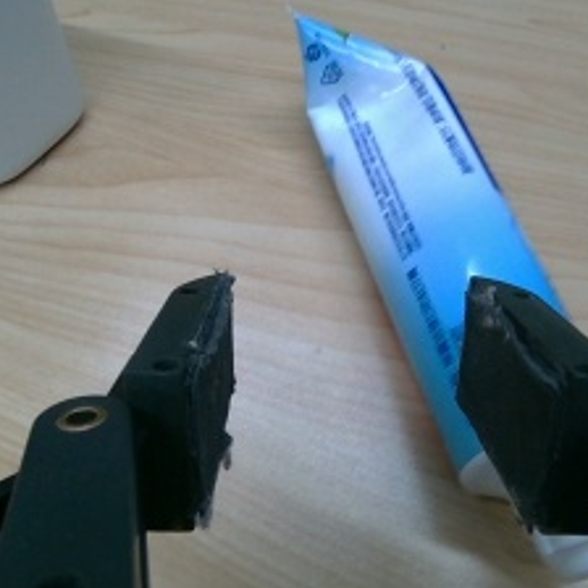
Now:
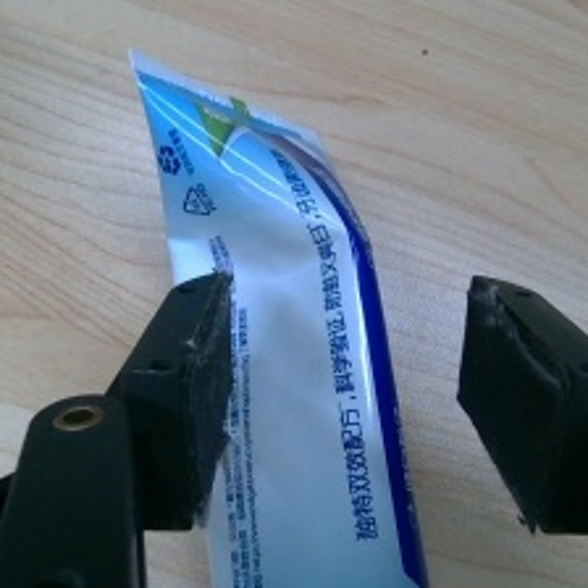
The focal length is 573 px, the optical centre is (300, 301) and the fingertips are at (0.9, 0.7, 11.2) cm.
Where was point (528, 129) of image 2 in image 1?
[517, 76]
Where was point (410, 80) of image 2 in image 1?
[437, 58]
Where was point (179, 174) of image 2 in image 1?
[319, 59]
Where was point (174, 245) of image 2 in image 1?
[314, 112]
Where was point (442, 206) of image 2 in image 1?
[471, 111]
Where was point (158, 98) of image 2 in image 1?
[307, 21]
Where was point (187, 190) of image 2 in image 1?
[324, 68]
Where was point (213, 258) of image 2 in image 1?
[341, 110]
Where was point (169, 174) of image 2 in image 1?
[312, 63]
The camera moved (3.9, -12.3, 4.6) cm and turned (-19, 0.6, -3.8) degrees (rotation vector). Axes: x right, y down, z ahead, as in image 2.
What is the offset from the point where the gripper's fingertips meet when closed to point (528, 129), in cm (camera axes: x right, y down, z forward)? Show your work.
Match in image 1: (517, 76)
Lens distortion: small
With the camera's turn undone = (517, 76) rotated by (19, -0.6, 3.8) degrees = (581, -165)
Shift in y = -165 - 129 = -294 px
Pixels from centre = -165 - 301 = -466 px
Depth = (focal length × move down - pixels from centre × move ahead) / shift = (573 × (-12.3) - (-466) × 4.6) / (-294) = (-7047.9 - (-2143.6)) / (-294) = -4904.3 / (-294) = 16.7 cm
Right of the camera = (x - centre x) × depth / focal length = (528 - 300) × 16.7 / 573 = 6.6 cm
Down from the camera = (y - centre y) × depth / focal length = (129 - 301) × 16.7 / 573 = -5.0 cm
From the fingertips = (right, down, depth) - fingertips = (6.6, -5.0, 16.7) - (0.9, 0.7, 11.2) = (5.7, -5.7, 5.5) cm
Is that point where the fingertips would close? no
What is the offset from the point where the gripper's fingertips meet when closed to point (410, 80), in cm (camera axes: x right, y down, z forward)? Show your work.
Match in image 1: (437, 58)
Lens distortion: small
With the camera's turn undone = (437, 58) rotated by (19, -0.6, 3.8) degrees = (489, -200)
Shift in y = -200 - 80 = -280 px
Pixels from centre = -200 - 301 = -501 px
Depth = (focal length × move down - pixels from centre × move ahead) / shift = (573 × (-12.3) - (-501) × 4.6) / (-280) = (-7047.9 - (-2304.6)) / (-280) = -4743.3 / (-280) = 16.9 cm
Right of the camera = (x - centre x) × depth / focal length = (410 - 300) × 16.9 / 573 = 3.2 cm
Down from the camera = (y - centre y) × depth / focal length = (80 - 301) × 16.9 / 573 = -6.5 cm
From the fingertips = (right, down, depth) - fingertips = (3.2, -6.5, 16.9) - (0.9, 0.7, 11.2) = (2.3, -7.2, 5.7) cm
Is that point where the fingertips would close? no
